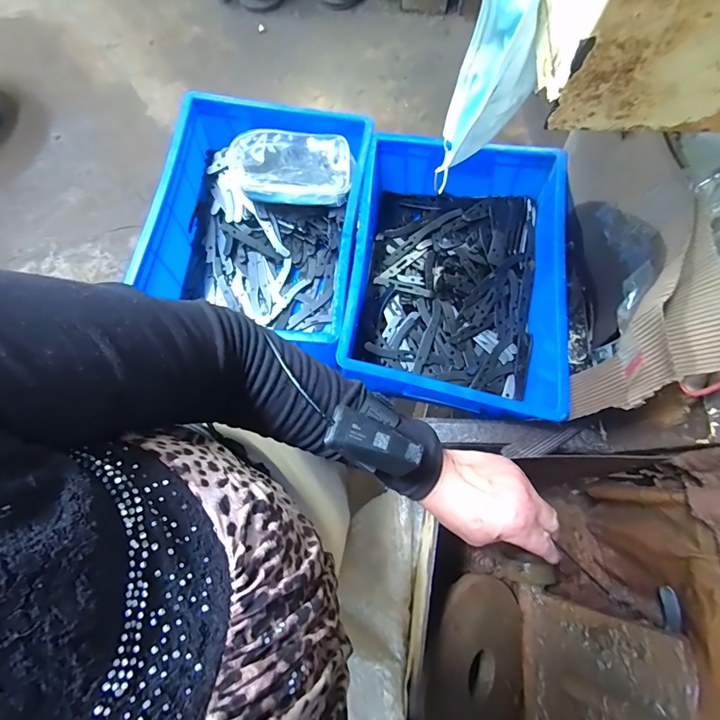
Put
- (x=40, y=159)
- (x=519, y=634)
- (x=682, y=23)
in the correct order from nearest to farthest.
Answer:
(x=682, y=23), (x=519, y=634), (x=40, y=159)

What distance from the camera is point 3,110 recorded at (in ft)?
4.945

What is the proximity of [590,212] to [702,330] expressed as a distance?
256mm

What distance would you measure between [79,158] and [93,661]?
6.356 ft

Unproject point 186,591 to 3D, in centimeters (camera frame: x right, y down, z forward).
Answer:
(-7.5, 10.0, 17.8)

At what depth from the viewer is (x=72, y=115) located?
1.555m

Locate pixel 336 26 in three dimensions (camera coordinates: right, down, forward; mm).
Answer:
(-97, -1380, 1691)

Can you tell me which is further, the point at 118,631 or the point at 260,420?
the point at 260,420

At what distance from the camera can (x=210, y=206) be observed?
0.696m

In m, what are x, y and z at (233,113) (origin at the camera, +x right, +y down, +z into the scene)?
(-0.209, -0.407, 0.674)

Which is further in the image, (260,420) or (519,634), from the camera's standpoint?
(519,634)

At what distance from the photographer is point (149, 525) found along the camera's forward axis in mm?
177

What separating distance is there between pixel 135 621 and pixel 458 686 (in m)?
0.402

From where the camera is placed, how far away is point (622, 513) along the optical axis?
491 mm

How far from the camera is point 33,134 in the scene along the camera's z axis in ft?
5.035

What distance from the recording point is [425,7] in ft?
5.518

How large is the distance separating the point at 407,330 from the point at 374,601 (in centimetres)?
36.8

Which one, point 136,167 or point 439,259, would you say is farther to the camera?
point 136,167

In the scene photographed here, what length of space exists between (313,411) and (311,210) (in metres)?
0.486

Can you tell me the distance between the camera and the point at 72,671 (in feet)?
0.458

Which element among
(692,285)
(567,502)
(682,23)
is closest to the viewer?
(682,23)

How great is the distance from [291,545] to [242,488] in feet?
0.136

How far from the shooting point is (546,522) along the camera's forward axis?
0.356 metres
